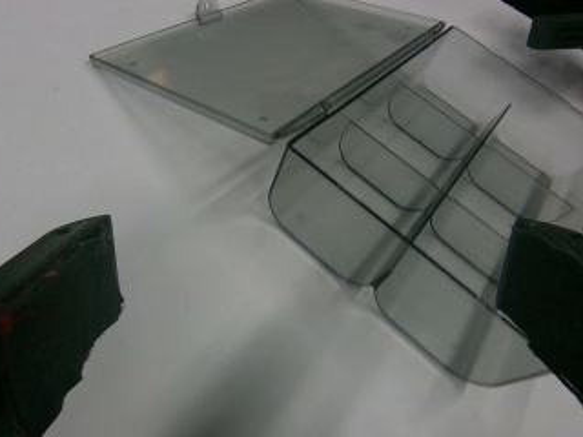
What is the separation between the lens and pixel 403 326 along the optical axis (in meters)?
0.168

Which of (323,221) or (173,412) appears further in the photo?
(323,221)

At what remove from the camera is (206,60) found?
0.235 m

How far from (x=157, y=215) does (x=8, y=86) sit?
0.336 feet

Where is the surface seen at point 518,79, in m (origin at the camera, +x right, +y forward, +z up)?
(0.141, 0.253, 0.087)

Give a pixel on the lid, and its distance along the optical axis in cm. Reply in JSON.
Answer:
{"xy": [268, 55], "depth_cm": 25.7}

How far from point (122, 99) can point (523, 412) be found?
0.234 meters

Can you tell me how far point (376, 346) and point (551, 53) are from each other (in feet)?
1.273

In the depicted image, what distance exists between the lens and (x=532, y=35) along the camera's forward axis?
0.312 meters

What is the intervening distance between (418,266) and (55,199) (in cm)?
14.6

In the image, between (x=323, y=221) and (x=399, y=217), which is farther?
(x=399, y=217)

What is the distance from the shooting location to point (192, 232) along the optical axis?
168 mm

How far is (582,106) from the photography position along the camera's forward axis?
352mm

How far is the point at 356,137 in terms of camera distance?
0.763ft

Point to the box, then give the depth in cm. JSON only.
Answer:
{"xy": [452, 226], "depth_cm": 21.5}

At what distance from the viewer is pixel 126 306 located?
0.142 meters

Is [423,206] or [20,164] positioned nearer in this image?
[20,164]

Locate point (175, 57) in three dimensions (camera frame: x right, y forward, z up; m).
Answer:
(-0.068, 0.228, 0.095)

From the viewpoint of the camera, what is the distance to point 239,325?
0.151 metres
